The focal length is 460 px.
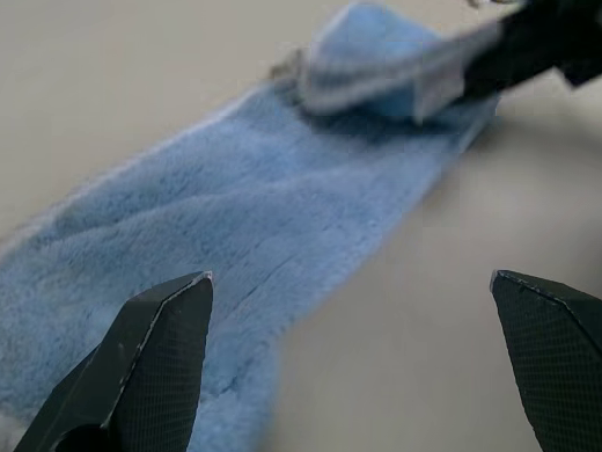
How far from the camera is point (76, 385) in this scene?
0.061m

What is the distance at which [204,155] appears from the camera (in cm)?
20.1

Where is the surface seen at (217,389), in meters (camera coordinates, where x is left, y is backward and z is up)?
(0.024, -0.130, -0.047)

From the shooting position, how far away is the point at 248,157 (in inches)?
8.18

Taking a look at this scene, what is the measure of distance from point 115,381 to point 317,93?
0.208 m

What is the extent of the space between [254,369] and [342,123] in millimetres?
145

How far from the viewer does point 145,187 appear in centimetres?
18.1

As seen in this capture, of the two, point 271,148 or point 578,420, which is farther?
point 271,148

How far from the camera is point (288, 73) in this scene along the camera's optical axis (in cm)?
27.9

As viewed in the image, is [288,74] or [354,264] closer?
[354,264]

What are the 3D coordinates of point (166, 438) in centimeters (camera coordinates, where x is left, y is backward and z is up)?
(2.1, -7.0, -3.3)

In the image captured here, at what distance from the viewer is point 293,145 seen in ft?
0.731

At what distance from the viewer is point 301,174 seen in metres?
0.207

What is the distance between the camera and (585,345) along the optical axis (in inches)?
2.62

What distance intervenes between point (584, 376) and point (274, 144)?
174 millimetres

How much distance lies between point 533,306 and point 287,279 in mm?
91

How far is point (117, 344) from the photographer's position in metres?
0.066

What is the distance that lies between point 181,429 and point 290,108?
0.635ft

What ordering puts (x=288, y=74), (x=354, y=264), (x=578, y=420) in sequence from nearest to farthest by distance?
(x=578, y=420)
(x=354, y=264)
(x=288, y=74)

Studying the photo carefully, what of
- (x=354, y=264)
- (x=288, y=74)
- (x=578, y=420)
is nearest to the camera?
(x=578, y=420)

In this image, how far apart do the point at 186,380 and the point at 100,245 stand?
0.090 metres

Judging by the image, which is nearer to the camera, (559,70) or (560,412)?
(560,412)

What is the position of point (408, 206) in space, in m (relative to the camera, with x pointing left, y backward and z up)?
(-0.049, -0.211, 0.009)
